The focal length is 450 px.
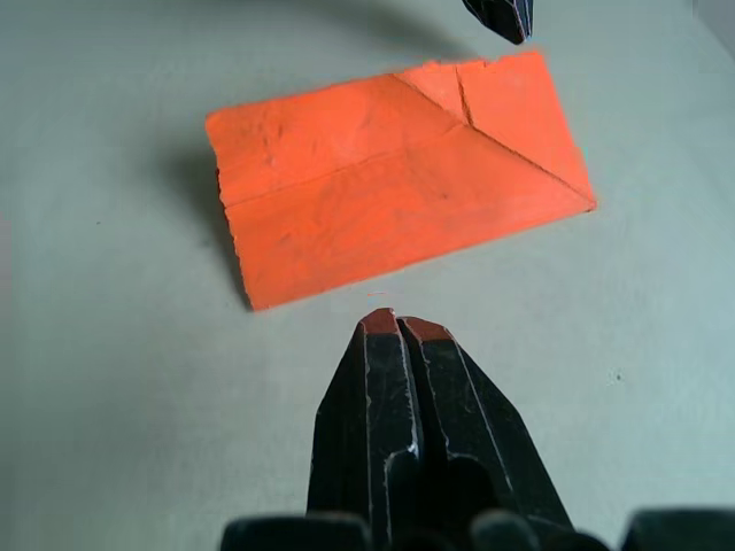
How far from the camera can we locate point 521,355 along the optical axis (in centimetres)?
16.3

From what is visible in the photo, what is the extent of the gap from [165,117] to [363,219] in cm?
9.8

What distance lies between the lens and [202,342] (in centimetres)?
15.5

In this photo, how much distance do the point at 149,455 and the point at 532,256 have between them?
0.154m

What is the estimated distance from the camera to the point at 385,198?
171 millimetres

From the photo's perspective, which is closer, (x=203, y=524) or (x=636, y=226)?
(x=203, y=524)

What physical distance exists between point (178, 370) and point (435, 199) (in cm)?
11.2

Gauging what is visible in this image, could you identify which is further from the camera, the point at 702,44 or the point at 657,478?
the point at 702,44

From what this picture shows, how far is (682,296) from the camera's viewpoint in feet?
0.581

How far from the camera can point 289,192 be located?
0.533 feet

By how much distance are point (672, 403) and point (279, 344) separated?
142 mm

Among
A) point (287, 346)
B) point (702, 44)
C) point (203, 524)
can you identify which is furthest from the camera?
point (702, 44)

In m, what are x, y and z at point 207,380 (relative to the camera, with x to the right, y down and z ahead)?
(-0.054, 0.036, 0.150)

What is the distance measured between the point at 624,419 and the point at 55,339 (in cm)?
19.8

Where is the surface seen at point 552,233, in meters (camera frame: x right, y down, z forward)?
(0.076, -0.016, 0.185)

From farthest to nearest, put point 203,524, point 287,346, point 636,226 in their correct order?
point 636,226
point 287,346
point 203,524

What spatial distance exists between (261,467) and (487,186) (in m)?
0.131

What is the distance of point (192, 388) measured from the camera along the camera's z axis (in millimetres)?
149

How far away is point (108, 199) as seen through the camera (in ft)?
0.563

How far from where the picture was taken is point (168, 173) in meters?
0.178

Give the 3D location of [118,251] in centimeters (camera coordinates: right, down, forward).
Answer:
(-9.1, -0.8, 16.4)

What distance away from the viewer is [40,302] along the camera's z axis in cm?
15.5
